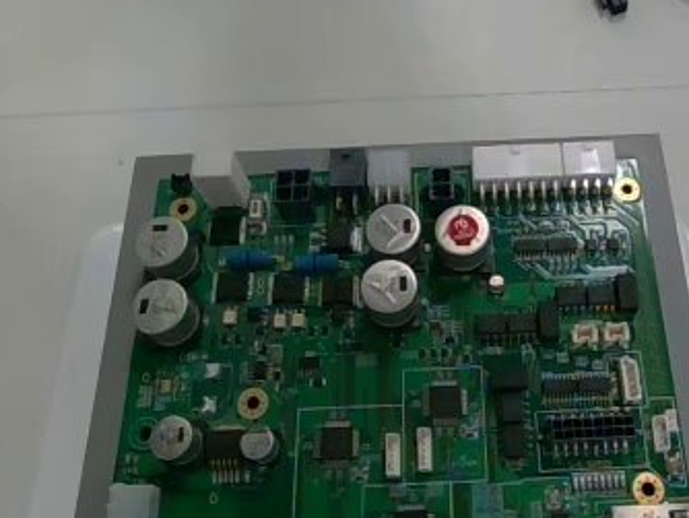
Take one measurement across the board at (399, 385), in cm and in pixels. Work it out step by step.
True size ≈ 17.2 cm
Endpoints: (126, 398), (670, 374)
Size in the image = √((670 − 126)² + (398 − 374)²) = 545 px
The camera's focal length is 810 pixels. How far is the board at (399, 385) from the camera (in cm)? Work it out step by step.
Distance = focal length × true size / size in the image = 810 × 17.2 / 545 = 25.6 cm
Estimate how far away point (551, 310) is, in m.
0.26
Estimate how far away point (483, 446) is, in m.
0.25
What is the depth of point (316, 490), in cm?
24.3
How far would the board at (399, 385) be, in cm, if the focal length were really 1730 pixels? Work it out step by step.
Distance = focal length × true size / size in the image = 1730 × 17.2 / 545 = 54.6 cm
